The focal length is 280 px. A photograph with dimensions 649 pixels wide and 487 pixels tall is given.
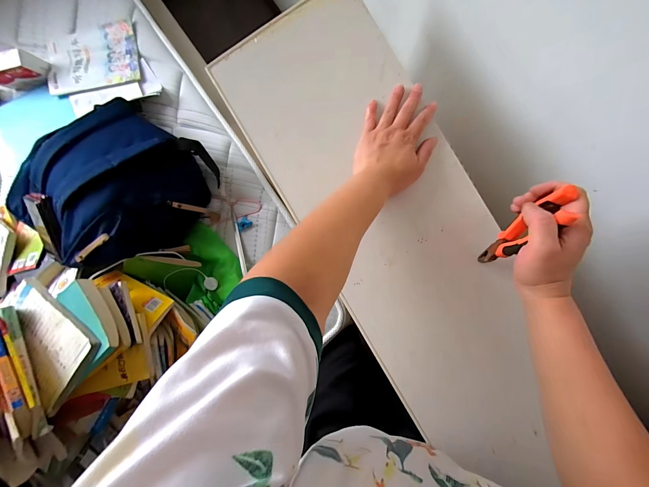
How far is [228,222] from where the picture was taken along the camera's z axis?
0.795m

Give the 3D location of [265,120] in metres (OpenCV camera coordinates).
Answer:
(-0.094, -0.197, 0.444)

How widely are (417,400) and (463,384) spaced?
0.259 ft

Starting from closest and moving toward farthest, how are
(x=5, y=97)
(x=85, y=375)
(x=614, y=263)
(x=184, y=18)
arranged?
(x=614, y=263) → (x=85, y=375) → (x=5, y=97) → (x=184, y=18)

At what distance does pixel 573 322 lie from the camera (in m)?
0.282

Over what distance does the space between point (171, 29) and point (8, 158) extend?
0.657 metres

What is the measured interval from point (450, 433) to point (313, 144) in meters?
0.506

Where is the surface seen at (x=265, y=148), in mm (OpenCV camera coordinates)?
(-94, -153, 443)

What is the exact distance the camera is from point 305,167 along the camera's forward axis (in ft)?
1.457

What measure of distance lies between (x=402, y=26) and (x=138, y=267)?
0.811m

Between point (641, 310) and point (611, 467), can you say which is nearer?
point (611, 467)

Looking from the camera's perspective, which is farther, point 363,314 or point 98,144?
point 98,144

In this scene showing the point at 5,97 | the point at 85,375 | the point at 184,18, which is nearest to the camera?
the point at 85,375

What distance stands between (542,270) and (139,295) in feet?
2.636

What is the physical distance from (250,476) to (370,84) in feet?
1.567

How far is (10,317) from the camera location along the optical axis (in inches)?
21.73

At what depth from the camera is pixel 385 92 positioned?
1.385 feet

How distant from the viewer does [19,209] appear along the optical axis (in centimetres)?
67.6

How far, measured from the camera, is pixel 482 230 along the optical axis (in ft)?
1.356

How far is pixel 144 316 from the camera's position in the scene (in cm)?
63.1

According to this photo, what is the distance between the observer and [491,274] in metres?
0.416

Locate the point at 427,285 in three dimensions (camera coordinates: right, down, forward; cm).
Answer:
(15.9, 6.4, 42.8)

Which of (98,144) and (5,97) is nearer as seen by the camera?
(98,144)
